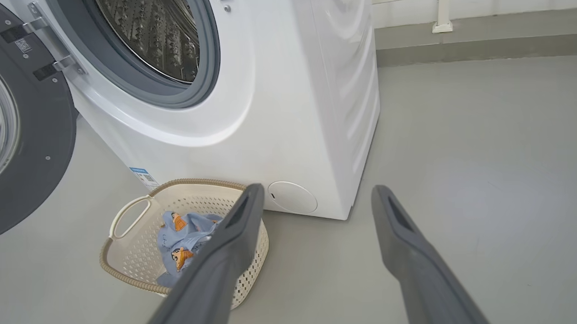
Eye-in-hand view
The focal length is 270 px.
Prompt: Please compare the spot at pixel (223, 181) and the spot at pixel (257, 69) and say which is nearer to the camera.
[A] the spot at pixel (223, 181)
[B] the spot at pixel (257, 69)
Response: B

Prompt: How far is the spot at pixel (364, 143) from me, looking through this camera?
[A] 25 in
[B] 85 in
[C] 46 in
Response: A

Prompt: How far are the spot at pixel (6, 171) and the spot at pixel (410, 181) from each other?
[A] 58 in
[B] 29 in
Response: B

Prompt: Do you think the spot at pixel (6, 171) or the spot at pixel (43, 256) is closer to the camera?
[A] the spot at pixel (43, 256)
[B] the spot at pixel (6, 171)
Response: B

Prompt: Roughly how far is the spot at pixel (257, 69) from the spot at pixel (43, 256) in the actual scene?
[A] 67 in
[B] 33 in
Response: B

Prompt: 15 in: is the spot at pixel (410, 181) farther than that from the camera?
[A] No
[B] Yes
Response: B

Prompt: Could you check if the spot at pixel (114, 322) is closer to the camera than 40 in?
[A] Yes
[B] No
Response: A

